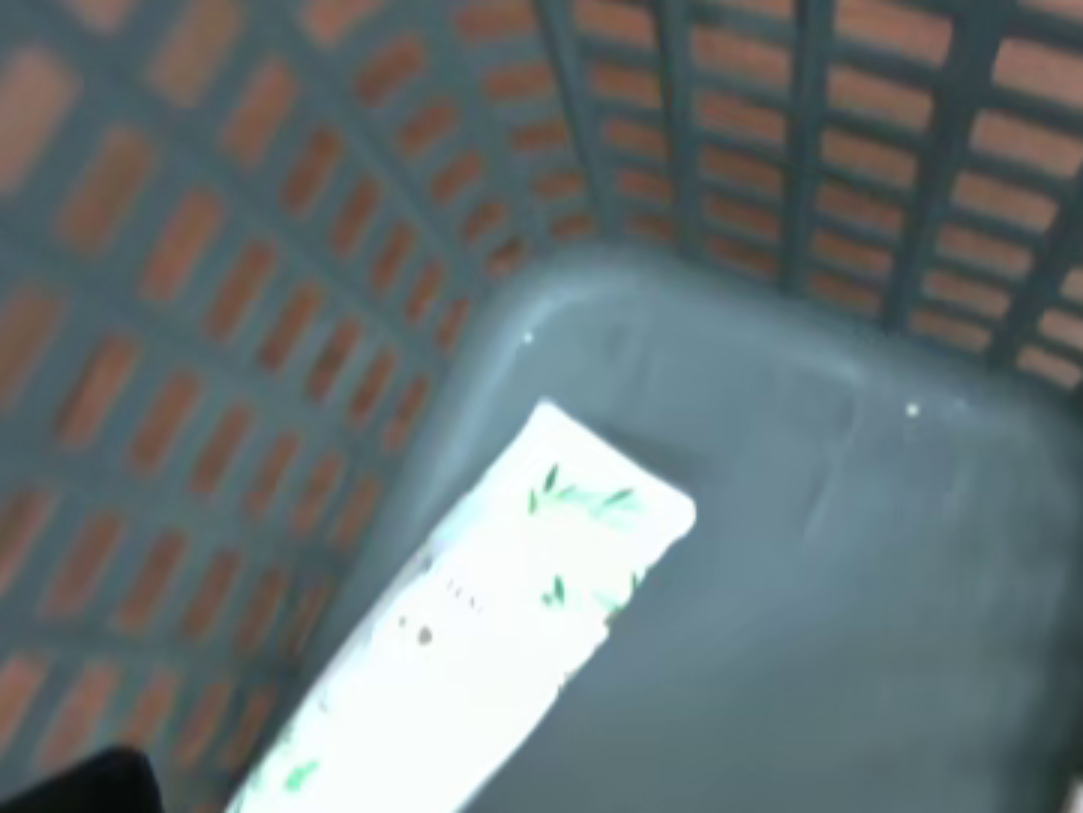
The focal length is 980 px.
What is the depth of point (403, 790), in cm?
27.7
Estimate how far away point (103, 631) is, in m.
0.230
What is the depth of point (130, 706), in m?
0.249
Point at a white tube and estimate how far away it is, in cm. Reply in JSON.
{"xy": [463, 652], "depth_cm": 29.1}
